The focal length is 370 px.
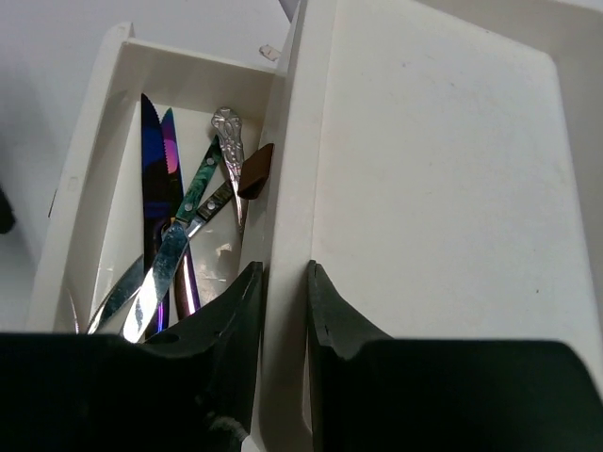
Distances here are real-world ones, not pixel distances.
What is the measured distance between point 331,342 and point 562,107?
275mm

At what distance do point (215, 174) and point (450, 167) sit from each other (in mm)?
187

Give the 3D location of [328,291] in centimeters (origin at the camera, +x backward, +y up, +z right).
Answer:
(-11.1, -1.8, 0.8)

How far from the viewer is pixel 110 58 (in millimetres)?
262

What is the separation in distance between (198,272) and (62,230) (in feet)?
0.32

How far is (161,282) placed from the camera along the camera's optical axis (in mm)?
273

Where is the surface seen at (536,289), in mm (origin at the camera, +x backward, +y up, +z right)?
(-214, -34, 138)

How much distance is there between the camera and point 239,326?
0.09 meters

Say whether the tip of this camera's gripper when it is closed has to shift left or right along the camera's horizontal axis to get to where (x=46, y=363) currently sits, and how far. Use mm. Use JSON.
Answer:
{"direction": "left", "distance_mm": 16}

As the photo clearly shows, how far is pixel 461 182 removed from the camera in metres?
0.21

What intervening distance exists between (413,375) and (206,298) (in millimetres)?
269

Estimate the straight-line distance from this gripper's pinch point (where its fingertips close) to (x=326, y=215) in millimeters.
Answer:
47

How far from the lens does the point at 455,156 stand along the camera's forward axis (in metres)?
0.22

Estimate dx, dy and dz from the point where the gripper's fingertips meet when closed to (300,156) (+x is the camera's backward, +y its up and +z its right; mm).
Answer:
(-4, 48, 6)

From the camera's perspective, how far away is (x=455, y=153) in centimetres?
21.8

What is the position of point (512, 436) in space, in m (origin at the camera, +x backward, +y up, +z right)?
(-0.029, -0.016, 0.017)

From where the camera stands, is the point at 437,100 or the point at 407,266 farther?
the point at 437,100

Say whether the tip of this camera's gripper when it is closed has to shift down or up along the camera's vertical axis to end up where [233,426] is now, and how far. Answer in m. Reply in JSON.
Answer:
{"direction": "down", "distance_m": 0.032}

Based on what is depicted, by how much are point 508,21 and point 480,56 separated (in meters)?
0.03

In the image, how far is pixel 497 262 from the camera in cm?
21.0

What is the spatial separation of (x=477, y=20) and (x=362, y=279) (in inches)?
7.83

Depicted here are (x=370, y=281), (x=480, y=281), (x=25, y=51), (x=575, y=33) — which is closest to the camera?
(x=370, y=281)

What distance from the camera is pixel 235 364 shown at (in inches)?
3.59

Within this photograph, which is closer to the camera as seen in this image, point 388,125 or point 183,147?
point 388,125

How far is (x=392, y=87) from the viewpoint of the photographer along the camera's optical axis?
21.5 cm

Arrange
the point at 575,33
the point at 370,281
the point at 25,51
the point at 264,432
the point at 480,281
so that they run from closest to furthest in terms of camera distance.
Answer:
the point at 264,432
the point at 370,281
the point at 480,281
the point at 575,33
the point at 25,51

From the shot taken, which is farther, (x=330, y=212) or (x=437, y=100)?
(x=437, y=100)
